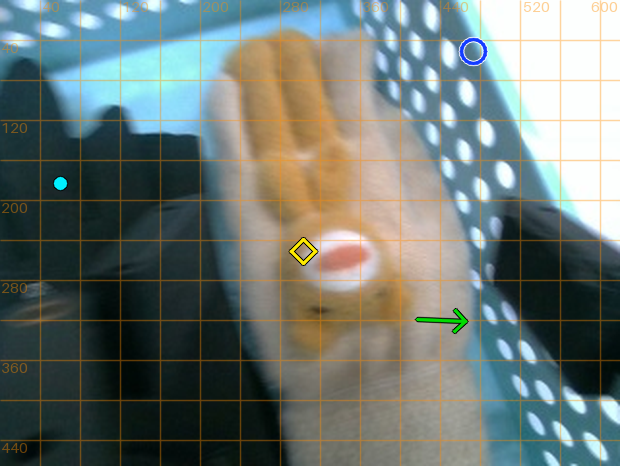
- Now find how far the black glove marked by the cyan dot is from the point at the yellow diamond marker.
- 100 millimetres.
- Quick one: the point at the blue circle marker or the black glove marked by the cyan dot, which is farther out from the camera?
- The black glove marked by the cyan dot.
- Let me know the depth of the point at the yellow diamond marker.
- 129 millimetres.
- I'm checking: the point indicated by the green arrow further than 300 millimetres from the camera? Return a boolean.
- False
